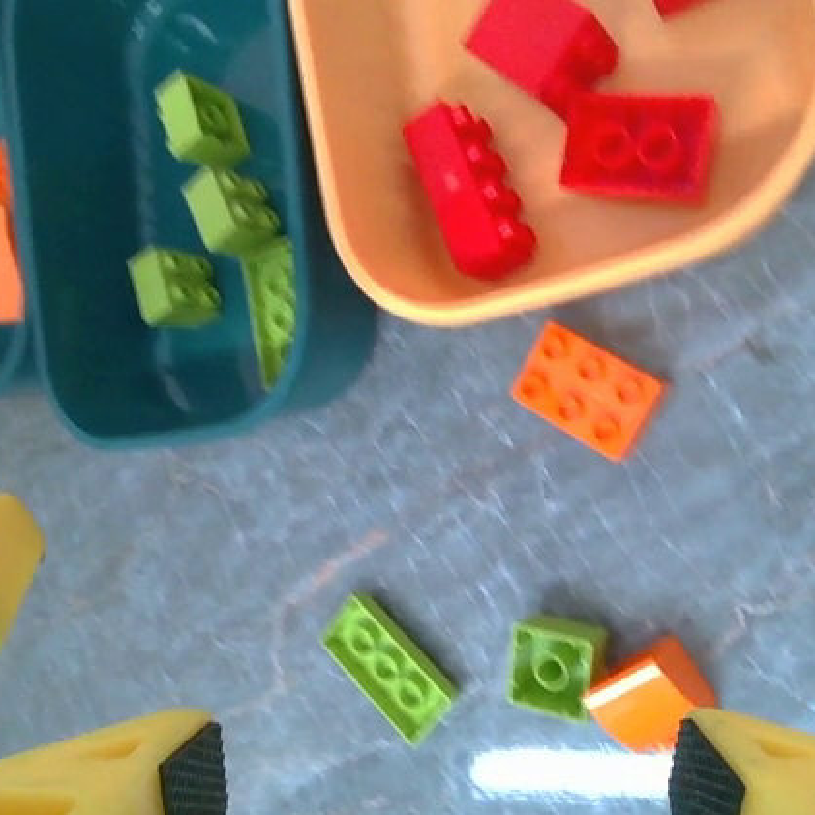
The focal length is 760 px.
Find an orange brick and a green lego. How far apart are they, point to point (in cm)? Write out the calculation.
Orange brick: at (593, 395), depth: about 27.2 cm
Green lego: at (200, 117), depth: about 34.3 cm
Gap across the image: about 21.2 cm
Depth gap = 34.3 - 27.2 = 7.1 cm
Straight-line distance = sqrt(gap across the image^2 + depth gap^2) = sqrt(21.2^2 + 7.1^2) = 22.4 cm
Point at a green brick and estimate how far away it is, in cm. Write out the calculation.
Position in the image: (399, 678)
Edge pixels: (338, 613), (437, 720)
Apparent size = sqrt((437 - 338)^2 + (720 - 613)^2) = 146 px
Actual size: about 6.5 cm
Distance from the camera = focal length * actual size / apparent size = 760 * 6.5 / 146 = 33.8 cm
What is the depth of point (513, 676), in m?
0.291
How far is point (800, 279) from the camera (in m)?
0.254
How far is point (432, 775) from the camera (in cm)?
33.9
